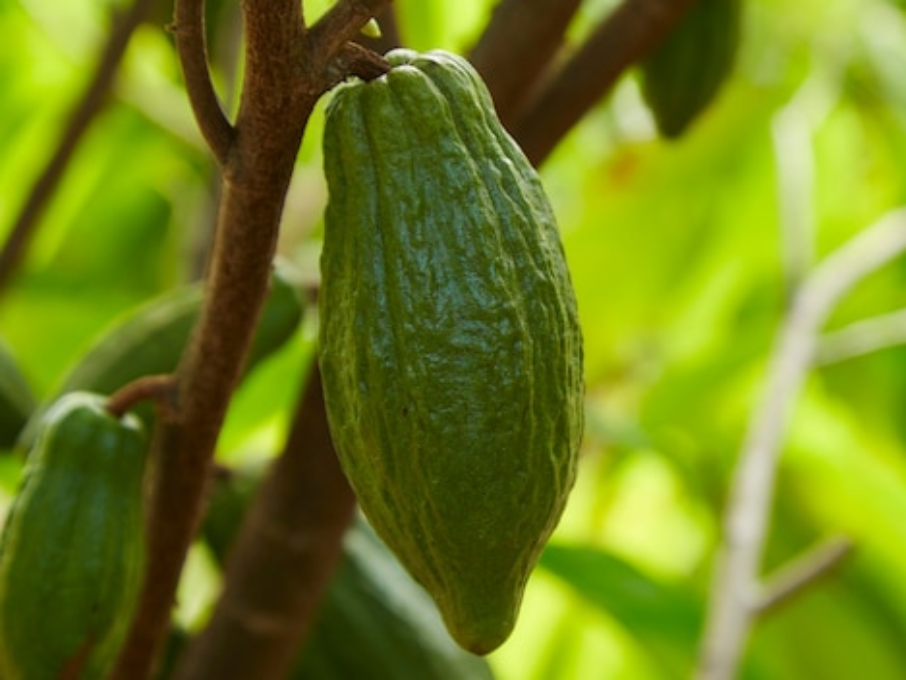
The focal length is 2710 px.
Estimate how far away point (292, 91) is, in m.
0.78
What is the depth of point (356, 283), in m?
0.79
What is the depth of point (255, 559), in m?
1.08
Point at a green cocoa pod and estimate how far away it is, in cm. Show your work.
Position in the image: (447, 335)
Edge pixels: (406, 51), (487, 648)
Size in the image = sqrt((487 - 406)^2 + (648 - 51)^2) = 602 px
Actual size ≈ 17.5 cm
Depth = focal length * actual size / size in the image = 2710 * 17.5 / 602 = 78.8 cm
